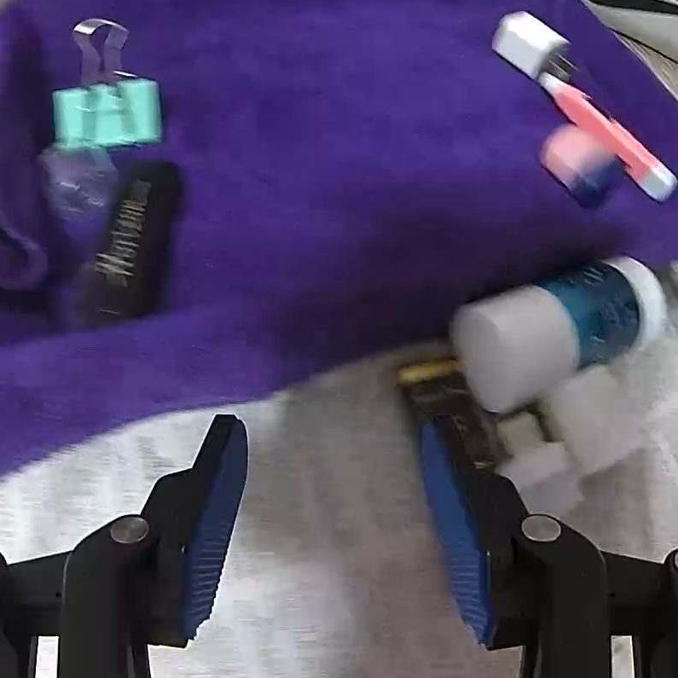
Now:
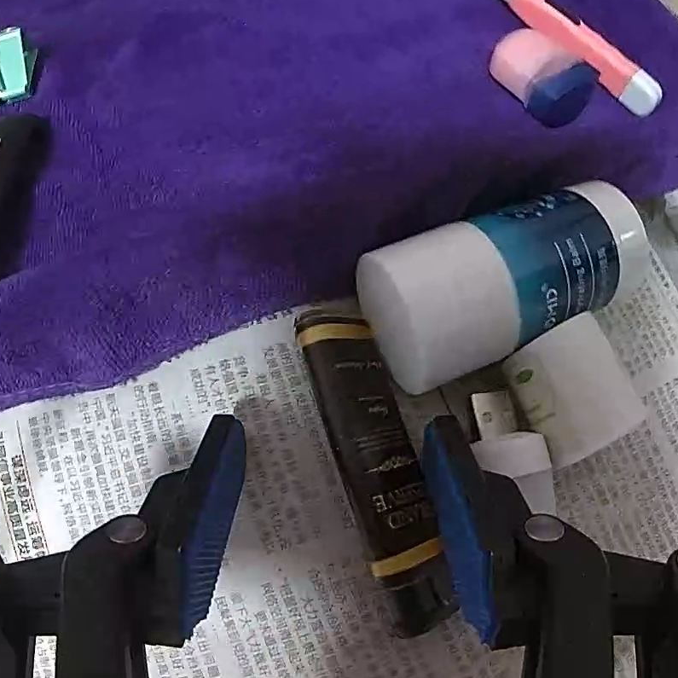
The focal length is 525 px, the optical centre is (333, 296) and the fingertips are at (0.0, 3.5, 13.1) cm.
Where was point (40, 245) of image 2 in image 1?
[193, 280]
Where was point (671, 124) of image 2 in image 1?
out of view
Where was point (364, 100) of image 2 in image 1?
[445, 181]
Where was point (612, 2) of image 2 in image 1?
[639, 101]
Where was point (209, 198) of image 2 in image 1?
[330, 254]
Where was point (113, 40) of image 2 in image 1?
[229, 100]
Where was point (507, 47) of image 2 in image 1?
[556, 141]
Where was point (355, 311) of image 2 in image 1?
[448, 351]
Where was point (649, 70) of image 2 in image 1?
[665, 162]
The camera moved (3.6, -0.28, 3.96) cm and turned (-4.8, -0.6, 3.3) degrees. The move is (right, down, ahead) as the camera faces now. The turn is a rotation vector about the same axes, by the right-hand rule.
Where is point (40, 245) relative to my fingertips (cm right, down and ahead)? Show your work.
Match in image 1: (193, 280)
Lens distortion: too large to triangulate
Depth by eye ~ 13.6 cm
Right of the camera ~ -8.6 cm
Down from the camera ~ -1.5 cm
Offset = (right, down, depth) - fingertips = (-8.6, -1.5, 13.6) - (0.0, 3.5, 13.1) = (-8.6, -5.0, 0.5) cm
Between the fingers? no
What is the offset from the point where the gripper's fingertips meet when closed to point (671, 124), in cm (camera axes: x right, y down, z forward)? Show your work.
Match in image 1: out of view, so can't triangulate
Depth by eye ~ 13.7 cm
Right of the camera ~ 10.9 cm
Down from the camera ~ -5.5 cm
Offset = (right, down, depth) - fingertips = (10.9, -5.5, 13.7) - (0.0, 3.5, 13.1) = (10.9, -9.0, 0.6) cm
Between the fingers? no
